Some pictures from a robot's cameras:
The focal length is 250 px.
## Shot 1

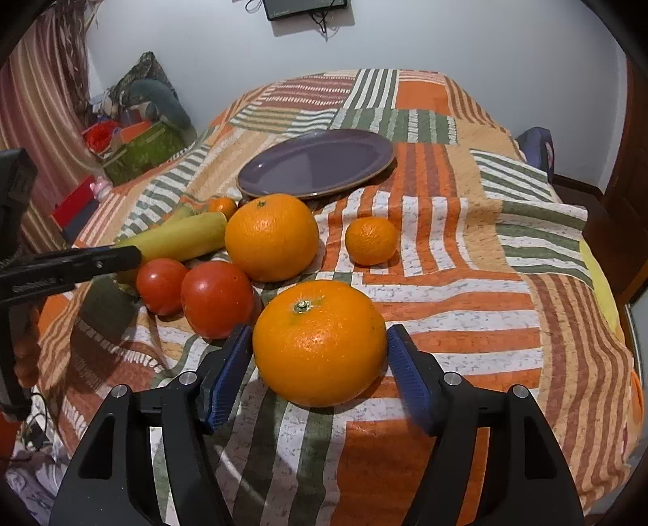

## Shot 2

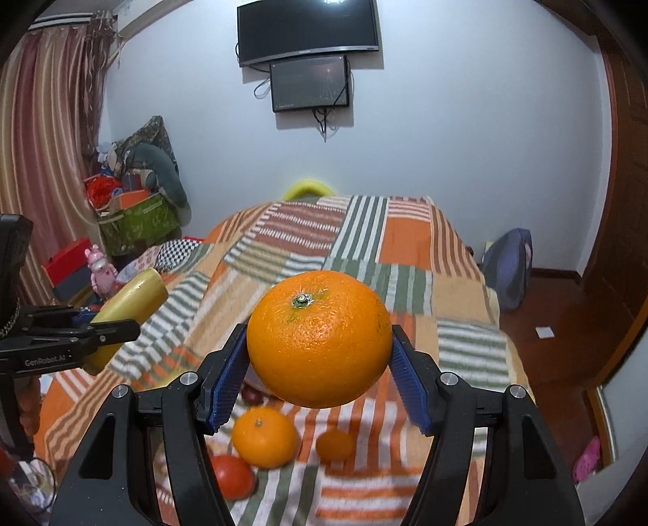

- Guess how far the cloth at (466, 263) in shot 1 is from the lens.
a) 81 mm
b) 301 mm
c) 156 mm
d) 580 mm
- c) 156 mm
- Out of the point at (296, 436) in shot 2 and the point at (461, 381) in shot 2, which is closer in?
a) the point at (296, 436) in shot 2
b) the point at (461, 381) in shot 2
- b) the point at (461, 381) in shot 2
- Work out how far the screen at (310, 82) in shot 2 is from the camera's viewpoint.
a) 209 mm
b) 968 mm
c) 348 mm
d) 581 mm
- b) 968 mm
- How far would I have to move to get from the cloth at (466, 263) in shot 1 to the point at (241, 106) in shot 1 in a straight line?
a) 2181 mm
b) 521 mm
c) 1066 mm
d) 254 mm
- b) 521 mm
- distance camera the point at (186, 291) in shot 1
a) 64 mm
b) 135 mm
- b) 135 mm
